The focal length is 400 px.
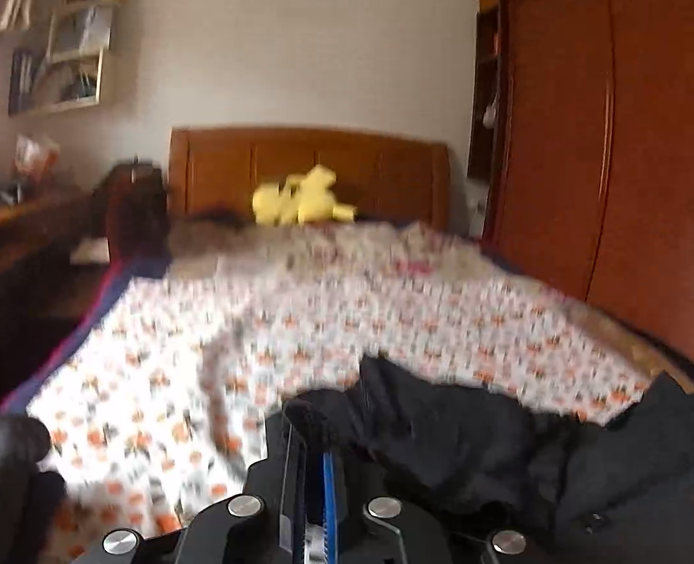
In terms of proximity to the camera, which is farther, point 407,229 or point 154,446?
point 407,229

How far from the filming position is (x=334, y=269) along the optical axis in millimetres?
1433

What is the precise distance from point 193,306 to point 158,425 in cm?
54.2

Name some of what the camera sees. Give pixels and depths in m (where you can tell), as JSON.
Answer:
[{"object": "yellow plush toy", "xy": [300, 204], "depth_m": 1.864}, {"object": "large black fabric garment", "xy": [639, 476]}, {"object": "brown wooden headboard", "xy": [306, 160], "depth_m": 2.029}]

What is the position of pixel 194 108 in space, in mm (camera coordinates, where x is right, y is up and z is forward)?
(-799, 962, 1905)

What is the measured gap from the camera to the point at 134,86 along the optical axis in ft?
5.836

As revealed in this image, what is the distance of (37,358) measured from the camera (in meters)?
0.902

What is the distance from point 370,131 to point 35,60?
6.385 feet

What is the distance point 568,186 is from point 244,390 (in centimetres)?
141.9

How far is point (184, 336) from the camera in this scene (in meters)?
0.830

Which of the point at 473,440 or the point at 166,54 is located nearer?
the point at 473,440

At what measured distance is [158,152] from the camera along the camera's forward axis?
6.311 feet

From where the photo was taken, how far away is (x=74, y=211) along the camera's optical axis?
1.598 meters

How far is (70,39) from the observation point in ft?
4.696

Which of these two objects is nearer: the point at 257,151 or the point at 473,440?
the point at 473,440

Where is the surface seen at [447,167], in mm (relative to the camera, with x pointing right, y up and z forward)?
(589, 675, 2222)

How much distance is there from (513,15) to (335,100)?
3.639 ft

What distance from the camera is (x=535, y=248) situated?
63.69 inches
